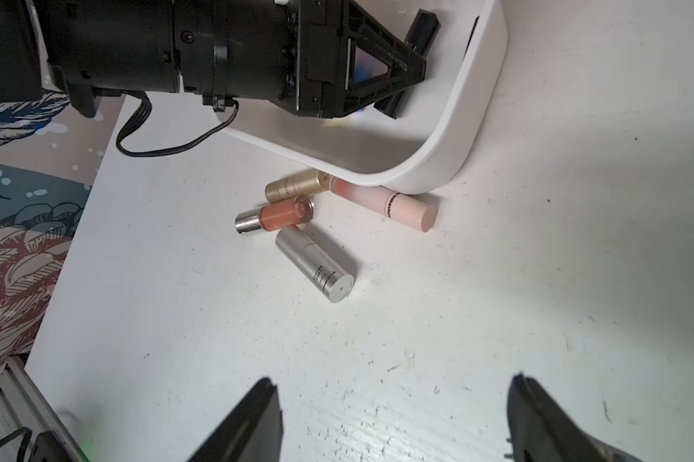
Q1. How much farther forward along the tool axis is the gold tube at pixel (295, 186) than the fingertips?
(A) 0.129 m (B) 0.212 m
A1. (B)

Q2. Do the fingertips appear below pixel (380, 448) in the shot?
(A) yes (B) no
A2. (B)

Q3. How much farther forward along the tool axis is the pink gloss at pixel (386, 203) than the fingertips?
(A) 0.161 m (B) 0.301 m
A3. (A)

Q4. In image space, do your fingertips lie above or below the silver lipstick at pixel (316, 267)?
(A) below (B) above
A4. (A)

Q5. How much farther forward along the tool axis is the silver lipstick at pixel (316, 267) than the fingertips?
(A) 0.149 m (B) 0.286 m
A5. (A)

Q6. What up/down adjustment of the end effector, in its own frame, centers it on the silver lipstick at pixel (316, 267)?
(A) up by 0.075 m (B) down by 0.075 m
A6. (B)

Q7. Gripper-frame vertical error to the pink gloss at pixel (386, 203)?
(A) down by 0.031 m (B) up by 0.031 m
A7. (A)

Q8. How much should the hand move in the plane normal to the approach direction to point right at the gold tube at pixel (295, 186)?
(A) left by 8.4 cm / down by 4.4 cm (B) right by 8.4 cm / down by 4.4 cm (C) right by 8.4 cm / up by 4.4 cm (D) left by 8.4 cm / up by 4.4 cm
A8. (A)

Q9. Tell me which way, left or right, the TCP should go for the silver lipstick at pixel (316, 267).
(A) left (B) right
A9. (A)

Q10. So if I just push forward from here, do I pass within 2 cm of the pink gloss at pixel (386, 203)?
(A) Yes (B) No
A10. (B)

